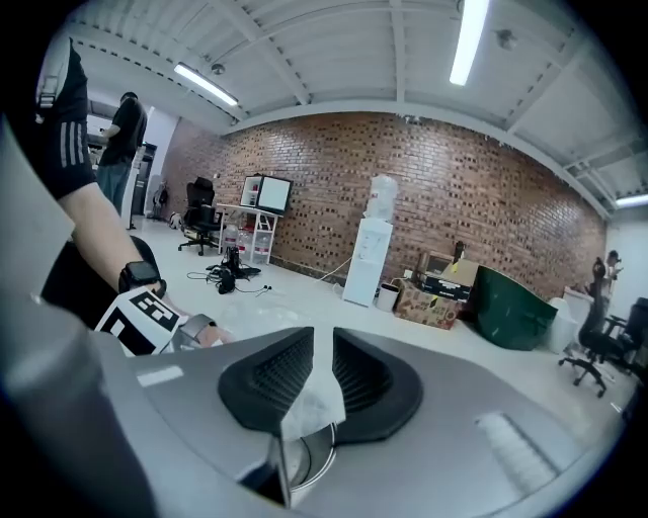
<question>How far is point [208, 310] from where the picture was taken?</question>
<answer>83 cm.</answer>
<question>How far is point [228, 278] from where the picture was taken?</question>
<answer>117 cm.</answer>
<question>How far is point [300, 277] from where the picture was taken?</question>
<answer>191 cm.</answer>
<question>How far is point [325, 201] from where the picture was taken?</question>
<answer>189 cm.</answer>
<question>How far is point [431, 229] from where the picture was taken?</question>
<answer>148 cm.</answer>
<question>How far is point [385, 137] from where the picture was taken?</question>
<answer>155 cm.</answer>
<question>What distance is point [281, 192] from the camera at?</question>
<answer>183 cm.</answer>
